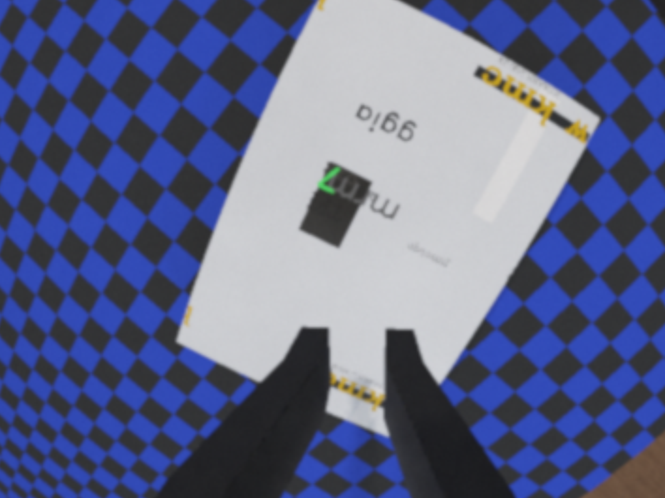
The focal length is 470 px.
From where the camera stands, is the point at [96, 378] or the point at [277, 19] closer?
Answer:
the point at [277, 19]
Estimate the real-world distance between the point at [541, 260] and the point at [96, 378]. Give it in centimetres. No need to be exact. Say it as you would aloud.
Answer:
thirty-three centimetres
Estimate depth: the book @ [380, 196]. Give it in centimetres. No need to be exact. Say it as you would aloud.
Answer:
twenty-three centimetres
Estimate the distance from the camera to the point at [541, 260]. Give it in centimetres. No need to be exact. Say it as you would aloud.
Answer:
twenty-six centimetres
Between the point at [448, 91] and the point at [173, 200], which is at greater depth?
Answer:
the point at [173, 200]
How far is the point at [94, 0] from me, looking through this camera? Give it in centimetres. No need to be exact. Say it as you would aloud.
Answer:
twenty-four centimetres
